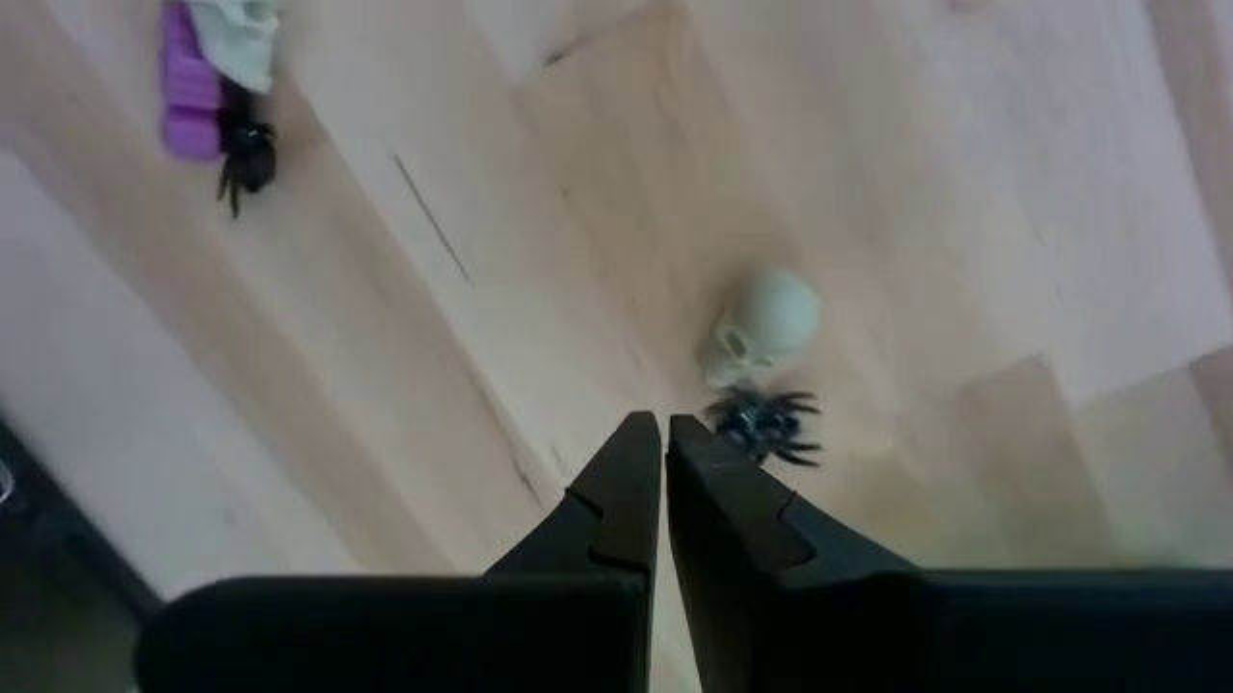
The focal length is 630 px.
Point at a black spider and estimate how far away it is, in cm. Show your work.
Location: (251, 164)
Opposite edges: (224, 149), (274, 149)
Size in pixels = 274 − 224 = 50 px
True size ≈ 1.2 cm
Distance = focal length × true size ÷ size in pixels = 630 × 1.2 ÷ 50 = 15.1 cm
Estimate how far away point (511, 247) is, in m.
0.161
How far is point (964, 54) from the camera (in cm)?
14.0
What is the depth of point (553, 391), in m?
0.172
